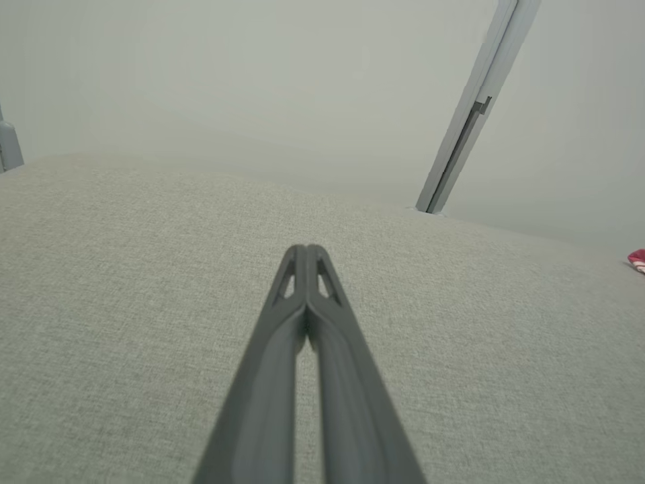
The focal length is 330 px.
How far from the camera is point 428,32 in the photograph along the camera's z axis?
58.7 centimetres

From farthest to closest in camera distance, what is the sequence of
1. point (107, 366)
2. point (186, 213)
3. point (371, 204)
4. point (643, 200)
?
point (643, 200) → point (371, 204) → point (186, 213) → point (107, 366)

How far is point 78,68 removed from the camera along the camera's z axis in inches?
25.87

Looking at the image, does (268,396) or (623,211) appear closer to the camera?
(268,396)

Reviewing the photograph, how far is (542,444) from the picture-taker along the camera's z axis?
8.02 inches

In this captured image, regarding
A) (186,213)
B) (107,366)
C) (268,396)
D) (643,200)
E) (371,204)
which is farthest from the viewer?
(643,200)

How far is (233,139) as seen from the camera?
72.4 cm

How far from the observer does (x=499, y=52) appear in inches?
23.67

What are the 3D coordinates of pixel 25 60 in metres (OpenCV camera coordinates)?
(-0.642, -0.393, 0.653)

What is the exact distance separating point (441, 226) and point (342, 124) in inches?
14.34

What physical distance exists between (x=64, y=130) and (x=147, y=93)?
248 millimetres

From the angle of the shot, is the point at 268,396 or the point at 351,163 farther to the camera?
the point at 351,163

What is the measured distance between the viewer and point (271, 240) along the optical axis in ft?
1.05

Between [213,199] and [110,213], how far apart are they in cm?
10.4

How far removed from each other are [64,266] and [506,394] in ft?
1.09

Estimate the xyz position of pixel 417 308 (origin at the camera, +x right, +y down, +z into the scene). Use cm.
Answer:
(7.9, 5.5, 27.7)

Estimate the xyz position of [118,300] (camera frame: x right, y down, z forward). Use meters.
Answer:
(-0.142, 0.041, 0.225)

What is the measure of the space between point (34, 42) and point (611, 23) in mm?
1120

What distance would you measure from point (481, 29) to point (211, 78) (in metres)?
0.52

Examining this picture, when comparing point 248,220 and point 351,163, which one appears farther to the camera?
point 351,163

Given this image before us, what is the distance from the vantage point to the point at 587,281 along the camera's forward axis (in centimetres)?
38.0

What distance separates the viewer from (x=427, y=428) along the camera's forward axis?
19.7 centimetres

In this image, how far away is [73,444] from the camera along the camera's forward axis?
6.03 inches
